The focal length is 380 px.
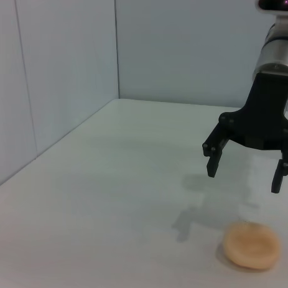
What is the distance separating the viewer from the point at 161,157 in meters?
0.675

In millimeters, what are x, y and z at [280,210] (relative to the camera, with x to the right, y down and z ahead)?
(188, 92, 524)

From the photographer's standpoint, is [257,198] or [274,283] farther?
[257,198]

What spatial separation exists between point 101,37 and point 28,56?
27.3cm

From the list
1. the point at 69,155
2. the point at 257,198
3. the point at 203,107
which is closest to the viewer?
the point at 257,198

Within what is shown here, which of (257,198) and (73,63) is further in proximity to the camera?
(73,63)

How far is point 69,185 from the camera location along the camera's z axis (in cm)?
58.6

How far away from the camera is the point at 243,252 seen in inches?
16.12

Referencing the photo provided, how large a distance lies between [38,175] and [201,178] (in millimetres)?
262

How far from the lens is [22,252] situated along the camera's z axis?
17.55 inches

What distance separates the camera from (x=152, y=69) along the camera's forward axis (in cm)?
93.1

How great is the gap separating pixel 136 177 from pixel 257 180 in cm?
19.2

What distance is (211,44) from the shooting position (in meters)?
0.869

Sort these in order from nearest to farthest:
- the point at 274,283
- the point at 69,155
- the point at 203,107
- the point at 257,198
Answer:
the point at 274,283
the point at 257,198
the point at 69,155
the point at 203,107

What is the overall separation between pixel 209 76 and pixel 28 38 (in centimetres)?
45.0

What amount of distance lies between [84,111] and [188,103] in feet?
0.890

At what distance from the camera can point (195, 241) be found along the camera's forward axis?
464 millimetres

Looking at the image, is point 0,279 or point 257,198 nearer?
point 0,279

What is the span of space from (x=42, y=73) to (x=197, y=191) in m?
0.328

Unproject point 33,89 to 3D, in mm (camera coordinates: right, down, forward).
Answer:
(-183, -90, 631)

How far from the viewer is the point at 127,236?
0.471 m

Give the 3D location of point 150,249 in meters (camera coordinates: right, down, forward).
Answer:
(0.008, 0.125, 0.450)

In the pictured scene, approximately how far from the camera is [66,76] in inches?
28.61
